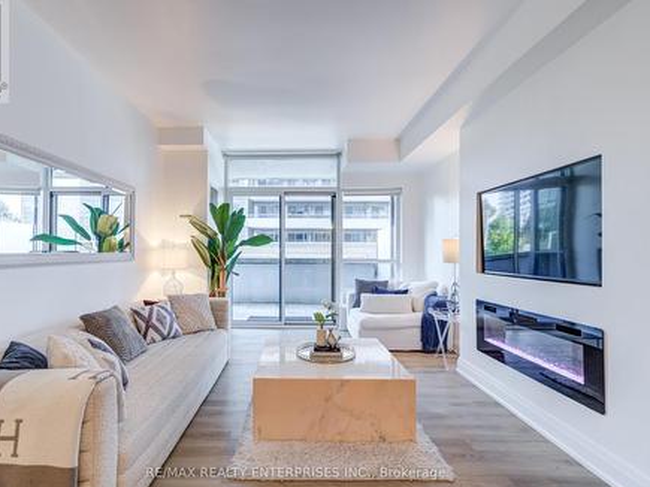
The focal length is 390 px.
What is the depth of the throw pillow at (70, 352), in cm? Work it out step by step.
Opposite edges: (48, 363), (100, 365)
True size ~ 26.9 cm
Apparent size = sqrt((100 - 48)**2 + (365 - 363)**2) = 52 px
Distance = focal length * true size / apparent size = 390 * 26.9 / 52 = 201.8 cm
